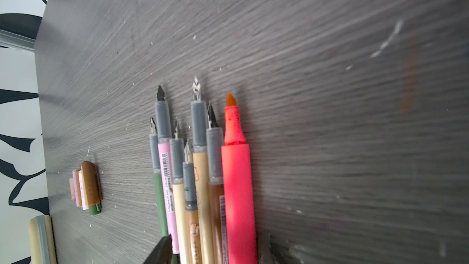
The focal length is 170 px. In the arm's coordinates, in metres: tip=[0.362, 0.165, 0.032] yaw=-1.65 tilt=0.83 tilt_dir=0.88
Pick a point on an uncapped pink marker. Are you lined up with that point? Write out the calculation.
Uncapped pink marker: pixel (238, 202)
Spot straight below the gripper: (224, 238)
Error right in the picture ≈ 0.012 m
Error up in the picture ≈ 0.023 m
Picture right, in the arm's axes = (cos(yaw), sin(yaw)) = (cos(-1.65), sin(-1.65)) = (-0.079, -0.997)
Picture up, in the arm's axes = (-sin(yaw), cos(yaw)) = (0.997, -0.079)
Move = error right × picture right + error up × picture up = 0.012 × (-0.079, -0.997) + 0.023 × (0.997, -0.079) = (0.022, -0.014) m
New position = tip + move = (0.362, 0.165) + (0.022, -0.014) = (0.384, 0.151) m
Distance to move = √(0.022² + (-0.014)²) = 0.026 m
Lined up (within 0.02 m)? 0.026 ≥ 0.02, so no
